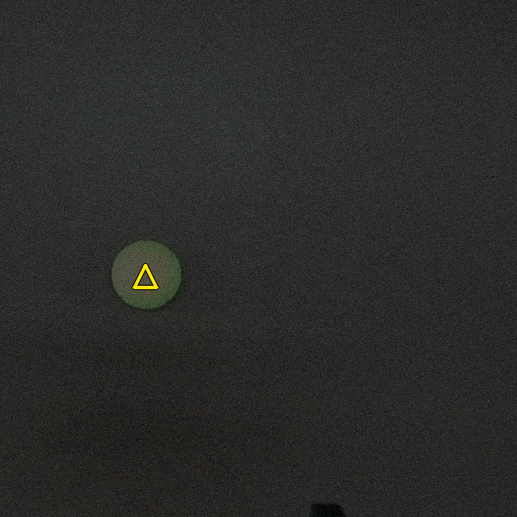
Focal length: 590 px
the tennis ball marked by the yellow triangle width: 7 cm
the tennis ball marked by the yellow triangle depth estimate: 54 cm
